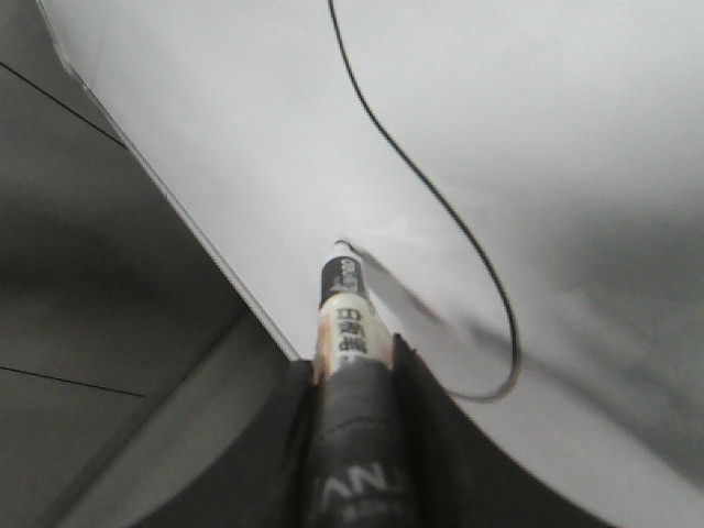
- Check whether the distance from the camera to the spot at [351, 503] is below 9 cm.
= yes
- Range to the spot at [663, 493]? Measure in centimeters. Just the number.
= 13
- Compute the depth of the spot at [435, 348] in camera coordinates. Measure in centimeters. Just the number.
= 19
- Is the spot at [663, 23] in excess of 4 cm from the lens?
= yes
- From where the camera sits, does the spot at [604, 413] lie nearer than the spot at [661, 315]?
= no
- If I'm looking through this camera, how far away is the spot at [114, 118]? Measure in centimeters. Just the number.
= 53
